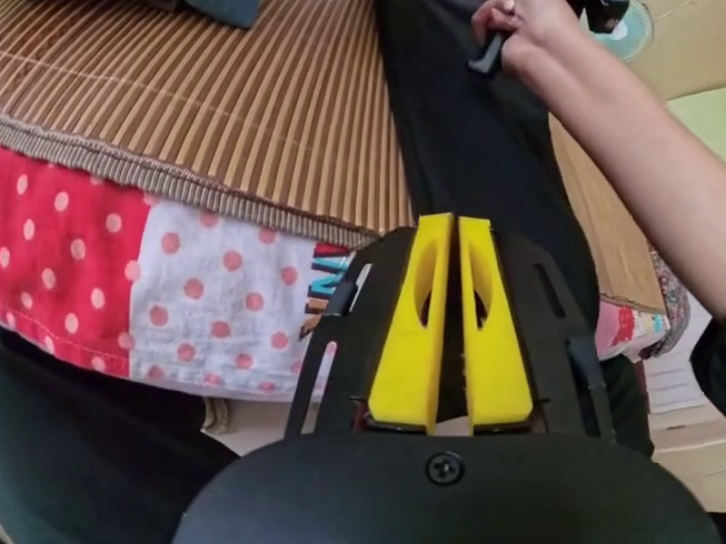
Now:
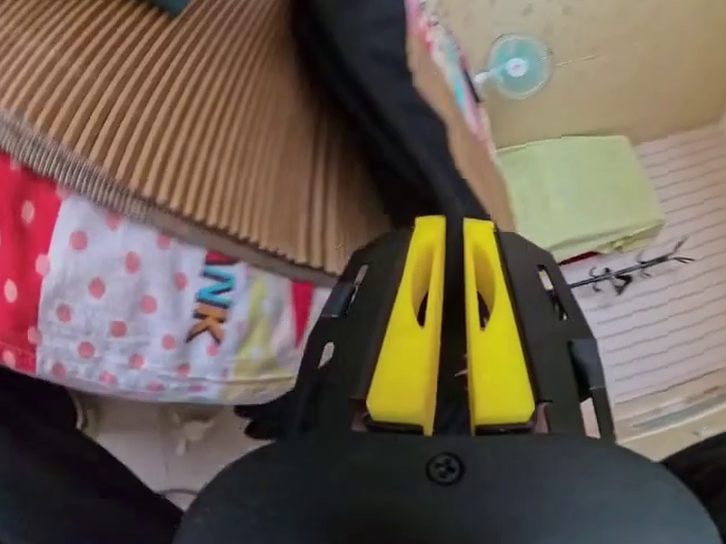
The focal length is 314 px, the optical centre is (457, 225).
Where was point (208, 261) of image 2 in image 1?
[318, 253]
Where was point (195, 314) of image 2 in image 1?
[307, 309]
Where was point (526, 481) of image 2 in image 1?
on the gripper
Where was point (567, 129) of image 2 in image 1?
[684, 87]
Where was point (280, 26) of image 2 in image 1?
[363, 22]
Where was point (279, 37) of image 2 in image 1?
[364, 32]
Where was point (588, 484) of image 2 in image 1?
on the gripper
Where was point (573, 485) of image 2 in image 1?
on the gripper
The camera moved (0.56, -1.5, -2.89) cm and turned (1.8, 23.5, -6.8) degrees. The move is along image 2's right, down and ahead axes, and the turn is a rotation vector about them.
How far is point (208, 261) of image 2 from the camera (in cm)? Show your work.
Same point in image 1: (318, 253)
Lens distortion: too large to triangulate
Depth ≈ 16.2 cm
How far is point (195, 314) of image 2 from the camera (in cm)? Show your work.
Same point in image 1: (307, 309)
Lens distortion: too large to triangulate
Depth ≈ 14.8 cm
